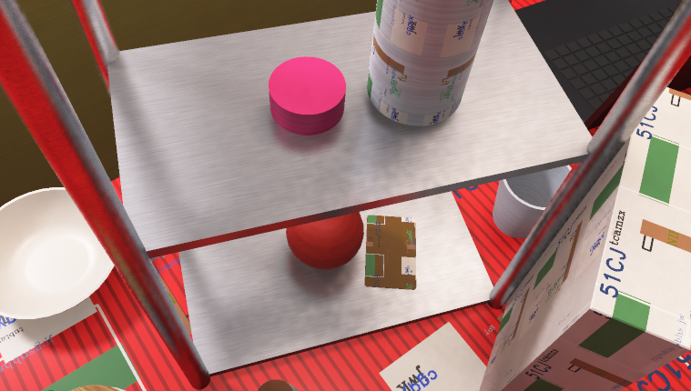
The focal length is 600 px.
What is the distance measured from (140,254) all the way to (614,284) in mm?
265

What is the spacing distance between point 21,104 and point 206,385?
407mm

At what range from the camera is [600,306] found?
32.5 cm

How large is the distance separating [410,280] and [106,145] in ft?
2.21

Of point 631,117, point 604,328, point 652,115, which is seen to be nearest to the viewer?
point 604,328

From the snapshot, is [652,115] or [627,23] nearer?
[652,115]

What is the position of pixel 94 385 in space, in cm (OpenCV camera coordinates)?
(-18.6, 14.1, 44.7)

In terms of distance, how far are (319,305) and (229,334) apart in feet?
0.30

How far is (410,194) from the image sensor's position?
38.0cm

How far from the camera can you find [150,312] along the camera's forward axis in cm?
39.7

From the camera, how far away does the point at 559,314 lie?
0.39 m

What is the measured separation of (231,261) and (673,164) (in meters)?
0.42

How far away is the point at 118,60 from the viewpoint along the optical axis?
425mm

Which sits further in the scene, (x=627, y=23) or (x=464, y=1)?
(x=627, y=23)

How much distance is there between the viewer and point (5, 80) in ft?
0.69

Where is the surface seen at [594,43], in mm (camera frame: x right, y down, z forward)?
(343, -211, 828)

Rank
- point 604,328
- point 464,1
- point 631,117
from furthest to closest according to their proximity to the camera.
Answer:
point 631,117, point 604,328, point 464,1

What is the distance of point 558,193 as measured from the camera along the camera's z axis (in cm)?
45.0

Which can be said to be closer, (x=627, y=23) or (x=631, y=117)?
(x=631, y=117)

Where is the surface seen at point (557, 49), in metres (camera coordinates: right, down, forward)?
(0.289, -0.199, 0.818)

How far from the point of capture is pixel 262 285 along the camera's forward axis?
61.8 cm

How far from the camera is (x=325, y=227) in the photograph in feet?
1.89
